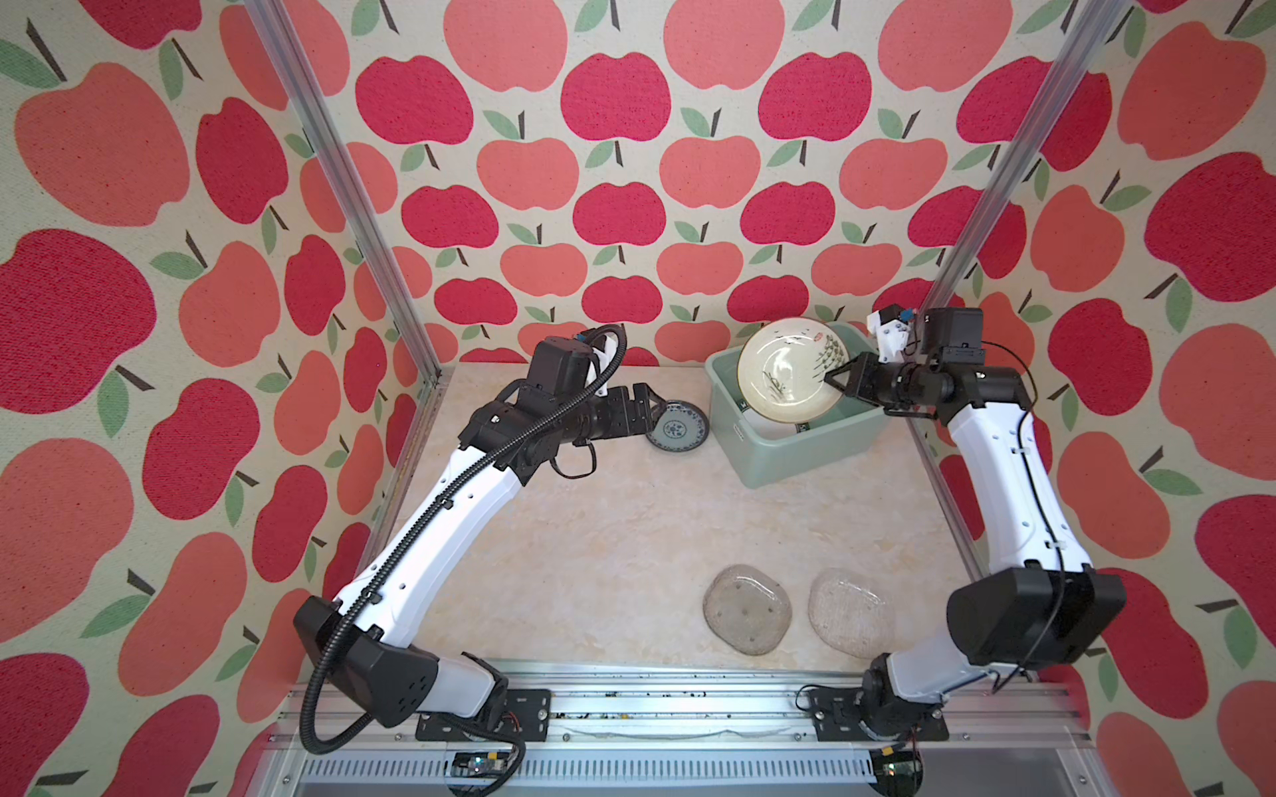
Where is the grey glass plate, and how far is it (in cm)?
(746, 609), 86.7 cm
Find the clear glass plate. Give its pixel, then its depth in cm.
(850, 612), 85.7 cm
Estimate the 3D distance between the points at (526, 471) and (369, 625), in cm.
18.5
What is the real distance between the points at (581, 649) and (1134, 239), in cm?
101.4
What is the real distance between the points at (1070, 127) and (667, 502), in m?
0.93
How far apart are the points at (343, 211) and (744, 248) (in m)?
0.79
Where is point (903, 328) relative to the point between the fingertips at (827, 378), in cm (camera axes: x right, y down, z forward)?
7.7, -6.7, -8.5
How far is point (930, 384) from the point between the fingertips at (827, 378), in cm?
22.0
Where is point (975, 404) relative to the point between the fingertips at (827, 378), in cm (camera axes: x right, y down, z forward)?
5.3, 4.8, -26.9
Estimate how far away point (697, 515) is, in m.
0.98
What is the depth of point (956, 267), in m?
1.01
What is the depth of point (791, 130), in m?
0.86
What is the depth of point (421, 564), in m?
0.42
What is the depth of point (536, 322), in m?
1.16
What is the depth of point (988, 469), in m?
0.50
